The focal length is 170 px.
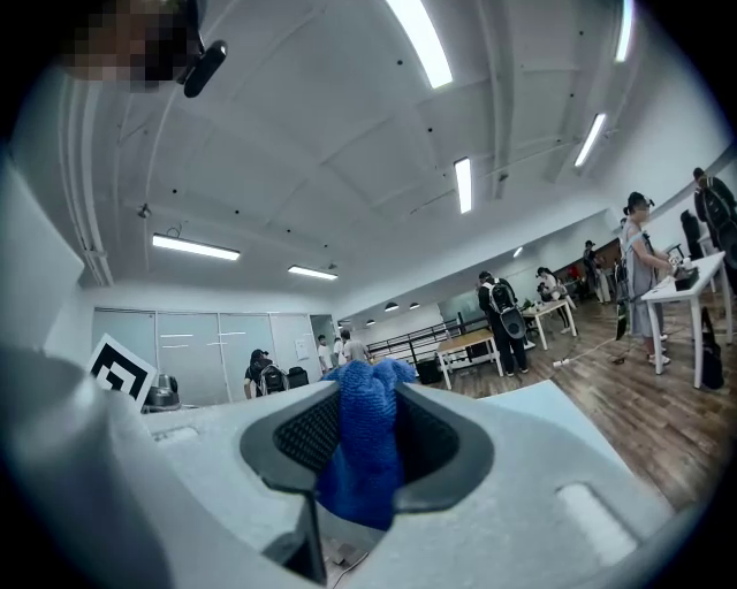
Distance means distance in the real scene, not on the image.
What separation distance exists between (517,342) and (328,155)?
3986 mm

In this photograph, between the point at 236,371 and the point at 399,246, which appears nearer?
the point at 236,371

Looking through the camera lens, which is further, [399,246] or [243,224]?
[399,246]

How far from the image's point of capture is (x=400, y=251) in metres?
4.512

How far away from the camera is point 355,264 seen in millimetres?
5134

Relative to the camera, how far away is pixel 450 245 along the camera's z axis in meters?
3.916

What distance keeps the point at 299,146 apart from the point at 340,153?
0.574 m

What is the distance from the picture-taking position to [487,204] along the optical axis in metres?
3.491

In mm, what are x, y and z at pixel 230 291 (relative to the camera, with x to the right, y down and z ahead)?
(-2885, -110, 3009)

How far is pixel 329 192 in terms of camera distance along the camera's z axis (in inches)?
106.27

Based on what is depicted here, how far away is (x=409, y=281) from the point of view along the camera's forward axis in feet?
14.345

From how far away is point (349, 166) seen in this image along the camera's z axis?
2.303 meters

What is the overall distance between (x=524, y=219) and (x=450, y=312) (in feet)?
13.735

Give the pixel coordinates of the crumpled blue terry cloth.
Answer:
[364, 460]

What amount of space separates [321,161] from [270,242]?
6.258 ft

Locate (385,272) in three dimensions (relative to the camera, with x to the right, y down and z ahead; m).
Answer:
(0.382, -0.681, 4.701)

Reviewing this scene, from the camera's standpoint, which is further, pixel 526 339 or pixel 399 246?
pixel 399 246

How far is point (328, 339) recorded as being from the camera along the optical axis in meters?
4.997
